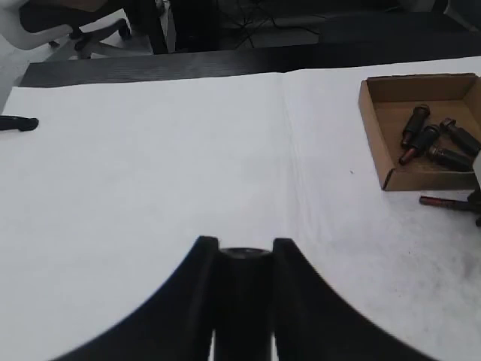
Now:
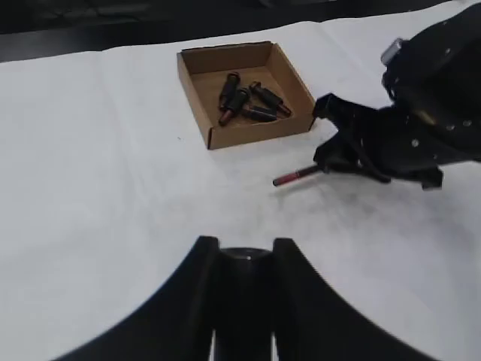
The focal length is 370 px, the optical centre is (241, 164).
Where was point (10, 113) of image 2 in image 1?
[201, 126]
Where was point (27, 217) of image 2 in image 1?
[204, 226]
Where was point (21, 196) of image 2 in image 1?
[201, 205]
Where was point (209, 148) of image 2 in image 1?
[384, 189]
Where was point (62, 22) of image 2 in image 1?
[243, 33]
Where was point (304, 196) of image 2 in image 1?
out of view
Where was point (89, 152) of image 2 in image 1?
[262, 173]
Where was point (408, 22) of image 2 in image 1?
out of view
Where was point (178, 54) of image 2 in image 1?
[363, 82]
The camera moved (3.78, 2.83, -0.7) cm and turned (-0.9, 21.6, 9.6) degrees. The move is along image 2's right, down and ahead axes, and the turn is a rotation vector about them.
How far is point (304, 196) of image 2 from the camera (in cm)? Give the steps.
Match in image 1: out of view, so can't triangulate
Depth ≈ 44.4 cm
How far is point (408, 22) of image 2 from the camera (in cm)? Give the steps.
Match in image 1: out of view, so can't triangulate
Depth ≈ 74.7 cm
